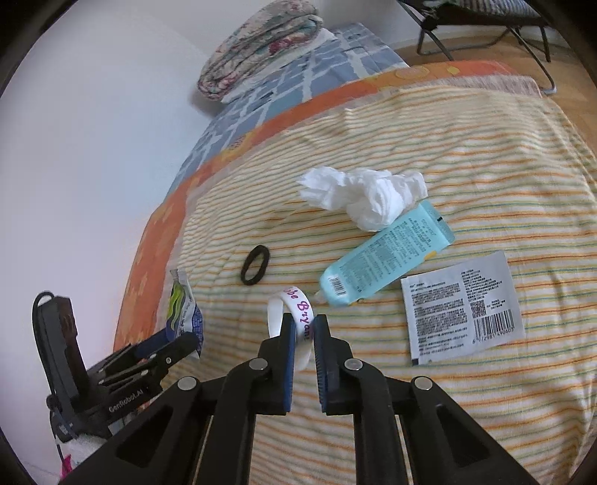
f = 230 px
Locate a wrapper and estimate the distance from the camera (centimeters). Not visible? Then just say "unknown". (183, 310), 20 centimeters
What is the Euclidean distance between the point at (270, 262) and the white wristband at pixel (299, 317), in centimeters? A rough figure will do. Not visible? Then just say "unknown". Approximately 12 centimeters
Locate a grey sachet with one point. Not visible? Then just say "unknown". (463, 306)
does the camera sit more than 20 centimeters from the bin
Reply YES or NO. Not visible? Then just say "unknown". unknown
